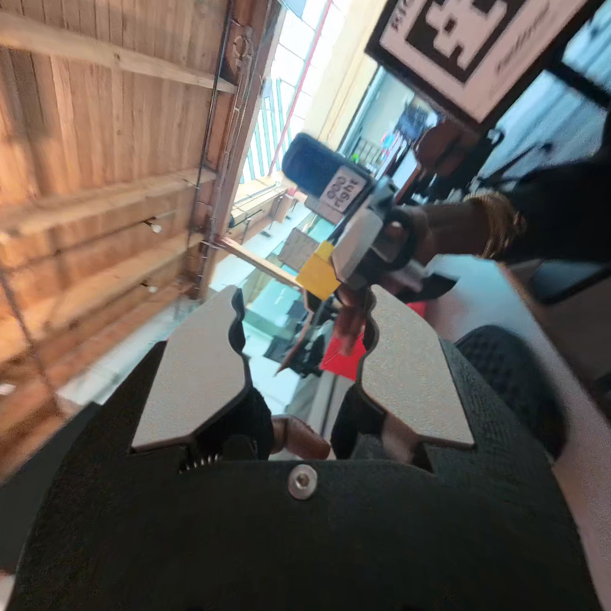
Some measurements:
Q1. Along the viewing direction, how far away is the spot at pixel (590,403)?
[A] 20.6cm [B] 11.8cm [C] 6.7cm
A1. A

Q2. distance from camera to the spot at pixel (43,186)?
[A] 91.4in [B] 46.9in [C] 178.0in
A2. A

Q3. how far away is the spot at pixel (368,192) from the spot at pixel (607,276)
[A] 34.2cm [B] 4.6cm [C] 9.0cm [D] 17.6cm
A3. A

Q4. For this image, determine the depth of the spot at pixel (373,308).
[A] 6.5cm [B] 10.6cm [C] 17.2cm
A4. B

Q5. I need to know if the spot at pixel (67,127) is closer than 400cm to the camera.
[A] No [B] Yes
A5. B

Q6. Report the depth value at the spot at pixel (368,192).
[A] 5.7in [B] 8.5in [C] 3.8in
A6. B

